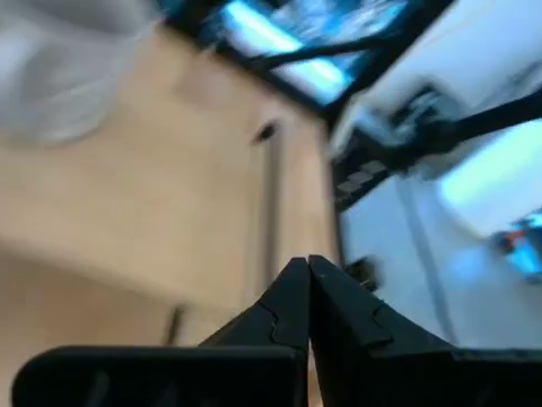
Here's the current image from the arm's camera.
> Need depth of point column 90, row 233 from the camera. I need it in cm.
It's roughly 22.4cm from the lens.
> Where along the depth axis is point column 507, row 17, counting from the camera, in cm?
It's 282.2cm away.
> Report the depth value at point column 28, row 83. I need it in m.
Maybe 0.197m.
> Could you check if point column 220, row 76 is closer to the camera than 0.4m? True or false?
false
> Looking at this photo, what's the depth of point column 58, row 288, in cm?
The camera is 24.2cm from point column 58, row 288.
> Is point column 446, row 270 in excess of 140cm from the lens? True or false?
true
